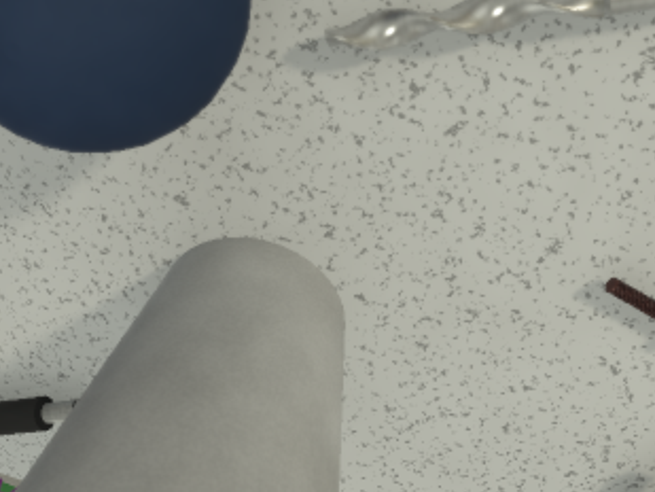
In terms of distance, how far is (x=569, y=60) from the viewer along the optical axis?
0.15m

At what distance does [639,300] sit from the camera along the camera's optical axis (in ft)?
0.59

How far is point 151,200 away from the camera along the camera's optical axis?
0.19 meters

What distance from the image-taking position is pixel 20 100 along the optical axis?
11.1 centimetres

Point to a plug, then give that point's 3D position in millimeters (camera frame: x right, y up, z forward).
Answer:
[15,416], at (-98, -53, 233)
